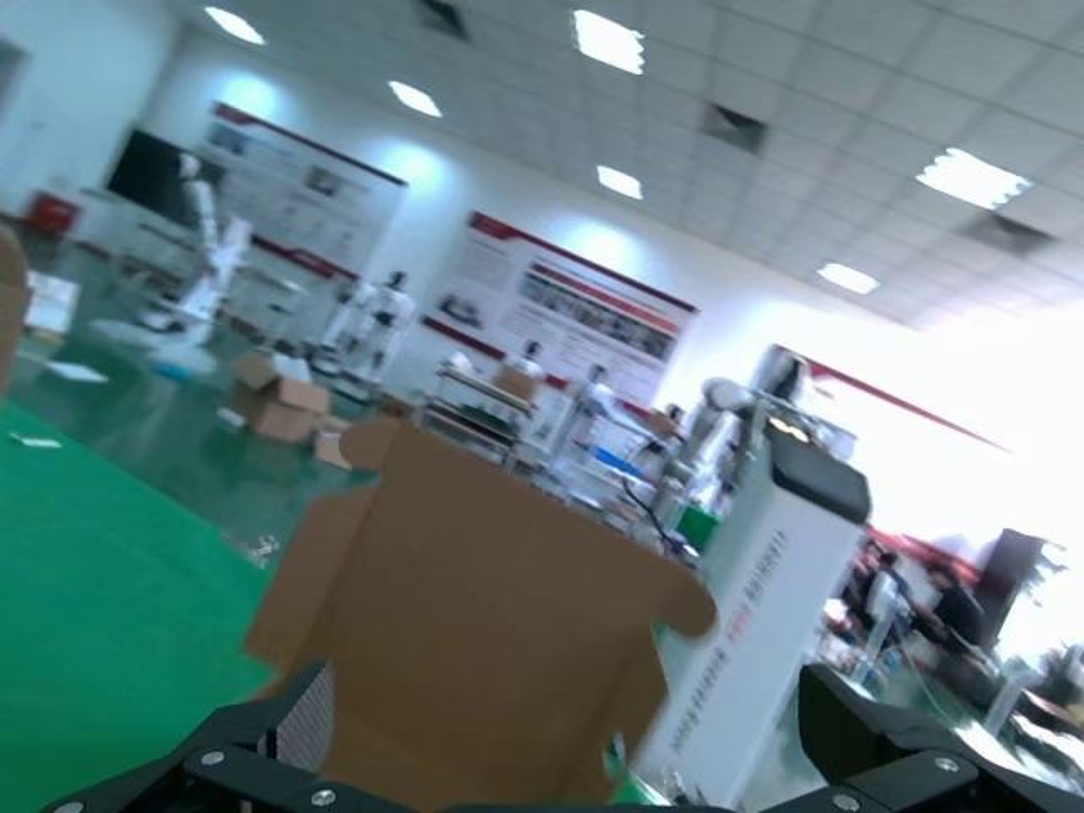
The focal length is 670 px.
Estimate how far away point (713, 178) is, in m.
5.322
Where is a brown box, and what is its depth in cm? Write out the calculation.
Location: (490, 627)
Endpoints: (287, 554), (640, 745)
Size in the image = √((640 − 287)² + (745 − 554)²) = 401 px
Actual size ≈ 28.8 cm
Depth = focal length × actual size / size in the image = 670 × 28.8 / 401 = 48.1 cm
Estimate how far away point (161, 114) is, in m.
6.201
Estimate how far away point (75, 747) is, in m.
0.425
